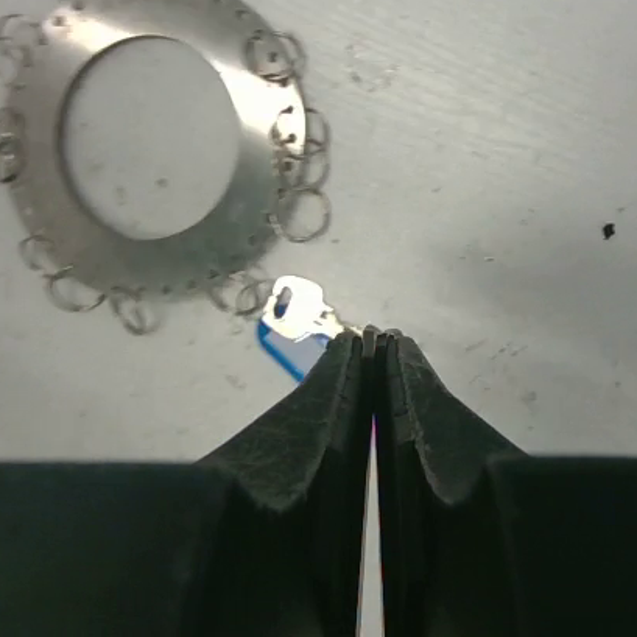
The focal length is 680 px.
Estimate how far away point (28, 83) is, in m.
0.301
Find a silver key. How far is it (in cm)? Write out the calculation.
Pixel: (310, 318)
Opposite edges: (268, 297), (349, 330)
Apparent span = sqrt((349 - 268)**2 + (330 - 297)**2) = 87 px
True span ~ 3.7 cm
Distance = focal length * true span / apparent span = 680 * 3.7 / 87 = 28.9 cm
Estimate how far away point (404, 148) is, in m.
0.272
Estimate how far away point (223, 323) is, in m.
0.294
